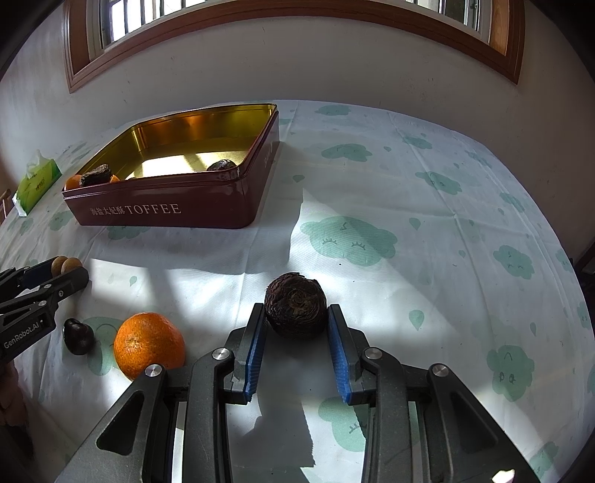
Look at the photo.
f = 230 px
Weighing point <448, 141> against point <380, 279> for camera distance, the nearer is point <380, 279>.
The distance separating point <441, 189> and the dark wrinkled round fruit at <295, 304> is roughly 22 cm.
The image puts the dark wrinkled round fruit at <295, 304> at a depth of 11 cm.
Point <269, 163> sits 22 cm from the camera.
The image puts point <362, 71> at a depth of 41 cm.
Comparing point <438, 309> and point <363, 348>, the smaller distance from the camera belongs to point <363, 348>.
